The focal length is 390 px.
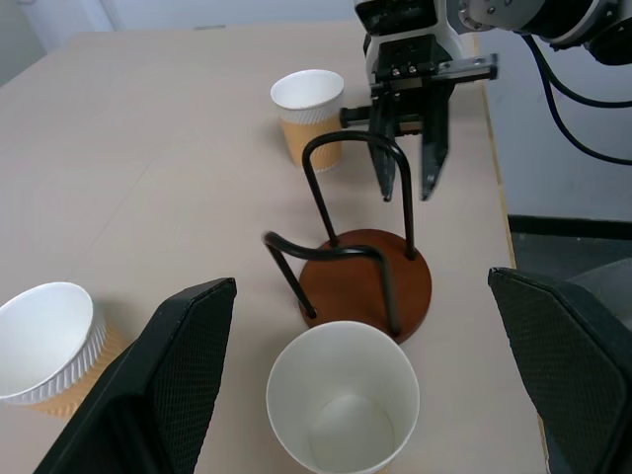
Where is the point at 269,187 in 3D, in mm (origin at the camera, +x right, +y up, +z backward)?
(-46, 50, -375)

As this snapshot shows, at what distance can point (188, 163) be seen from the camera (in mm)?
418

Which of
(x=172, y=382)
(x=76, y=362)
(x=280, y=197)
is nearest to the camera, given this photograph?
(x=172, y=382)

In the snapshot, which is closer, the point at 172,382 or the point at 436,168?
the point at 172,382

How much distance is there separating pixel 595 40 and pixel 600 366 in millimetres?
295

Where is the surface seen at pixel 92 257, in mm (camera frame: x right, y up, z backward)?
(-204, -17, -350)

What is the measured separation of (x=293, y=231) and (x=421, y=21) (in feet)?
0.585

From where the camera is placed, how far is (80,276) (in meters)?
0.335

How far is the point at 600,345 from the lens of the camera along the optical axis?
0.208 ft

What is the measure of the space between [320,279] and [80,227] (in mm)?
254

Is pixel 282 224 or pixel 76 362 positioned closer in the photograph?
pixel 76 362

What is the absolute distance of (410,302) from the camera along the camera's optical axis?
26.6 cm

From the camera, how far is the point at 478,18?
265 millimetres

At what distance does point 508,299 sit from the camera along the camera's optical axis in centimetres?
9.4

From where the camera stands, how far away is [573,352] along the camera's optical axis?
0.228 feet

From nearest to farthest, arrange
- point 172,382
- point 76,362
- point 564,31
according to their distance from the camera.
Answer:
1. point 172,382
2. point 76,362
3. point 564,31

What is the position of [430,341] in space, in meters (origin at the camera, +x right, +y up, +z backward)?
(0.074, -0.067, -0.253)

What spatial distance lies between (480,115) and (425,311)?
0.796ft

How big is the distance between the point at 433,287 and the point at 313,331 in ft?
0.394

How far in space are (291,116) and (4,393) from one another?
273 mm

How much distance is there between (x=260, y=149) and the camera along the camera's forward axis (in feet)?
1.361

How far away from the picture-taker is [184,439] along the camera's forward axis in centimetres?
6.9

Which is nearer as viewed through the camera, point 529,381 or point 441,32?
point 529,381
